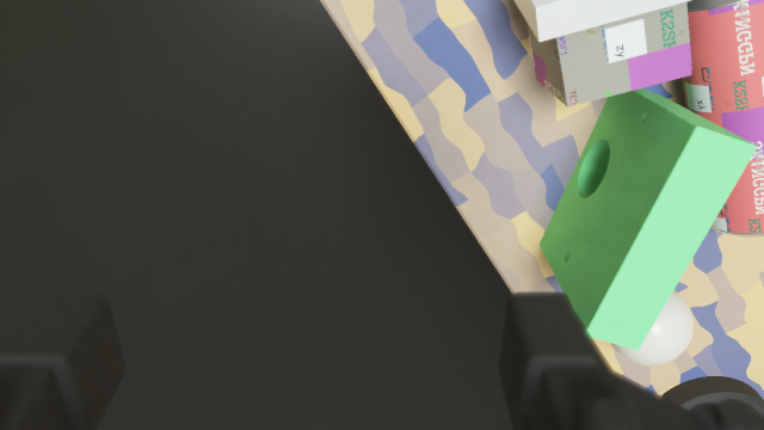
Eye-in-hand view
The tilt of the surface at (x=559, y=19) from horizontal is 18 degrees.
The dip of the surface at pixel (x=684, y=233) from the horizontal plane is 0 degrees.
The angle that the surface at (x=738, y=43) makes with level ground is 22 degrees.
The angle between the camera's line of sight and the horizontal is 67 degrees.
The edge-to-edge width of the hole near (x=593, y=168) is 3.5 centimetres.
